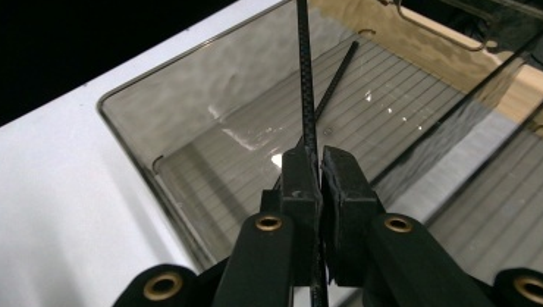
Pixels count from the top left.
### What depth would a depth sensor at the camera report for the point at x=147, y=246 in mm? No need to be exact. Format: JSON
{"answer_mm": 229}

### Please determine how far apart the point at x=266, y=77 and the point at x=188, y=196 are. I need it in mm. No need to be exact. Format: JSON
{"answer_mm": 123}

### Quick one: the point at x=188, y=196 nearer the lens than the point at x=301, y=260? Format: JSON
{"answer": false}

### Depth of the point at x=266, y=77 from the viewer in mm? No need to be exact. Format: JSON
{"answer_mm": 285}

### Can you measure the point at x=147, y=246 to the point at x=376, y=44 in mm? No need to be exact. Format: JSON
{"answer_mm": 271}

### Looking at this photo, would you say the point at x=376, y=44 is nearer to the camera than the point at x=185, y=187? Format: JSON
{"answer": false}

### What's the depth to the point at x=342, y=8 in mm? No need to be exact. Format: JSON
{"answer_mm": 293}

